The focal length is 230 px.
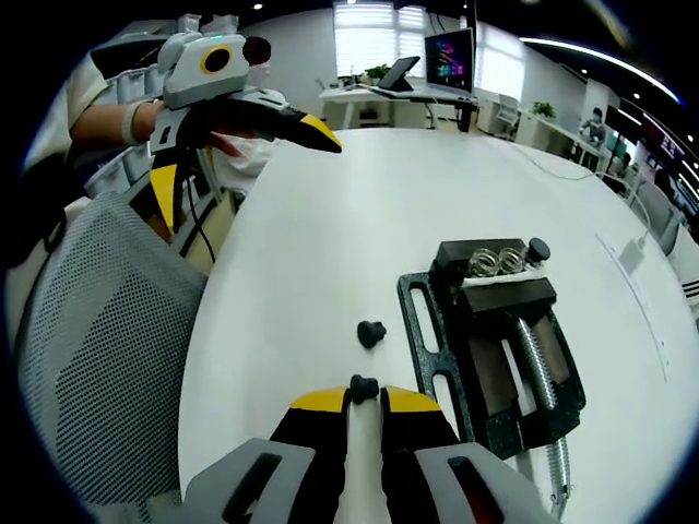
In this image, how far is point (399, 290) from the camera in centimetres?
17.9

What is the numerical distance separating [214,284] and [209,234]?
1.621m

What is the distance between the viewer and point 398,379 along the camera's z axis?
0.137 meters

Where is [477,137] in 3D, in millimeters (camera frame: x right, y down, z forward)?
(327, -394, 505)

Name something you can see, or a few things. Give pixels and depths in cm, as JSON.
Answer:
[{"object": "stopper", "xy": [363, 386], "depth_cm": 12.4}]

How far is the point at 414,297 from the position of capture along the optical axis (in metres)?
0.175

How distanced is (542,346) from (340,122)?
280.4 centimetres

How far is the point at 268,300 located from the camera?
0.179 metres

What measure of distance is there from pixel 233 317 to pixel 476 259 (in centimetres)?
18.9

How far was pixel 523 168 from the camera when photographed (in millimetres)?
374

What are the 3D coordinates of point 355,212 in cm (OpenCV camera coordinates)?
(-0.7, -7.3, 25.3)

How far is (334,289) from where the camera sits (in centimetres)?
18.4

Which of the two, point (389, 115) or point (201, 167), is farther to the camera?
point (389, 115)

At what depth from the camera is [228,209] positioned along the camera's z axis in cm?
161.7

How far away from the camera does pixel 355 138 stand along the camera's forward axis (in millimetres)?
449

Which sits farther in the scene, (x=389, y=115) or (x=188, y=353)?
(x=389, y=115)

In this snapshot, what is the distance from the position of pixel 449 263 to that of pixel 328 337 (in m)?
0.097

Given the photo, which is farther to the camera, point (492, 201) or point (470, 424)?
point (492, 201)
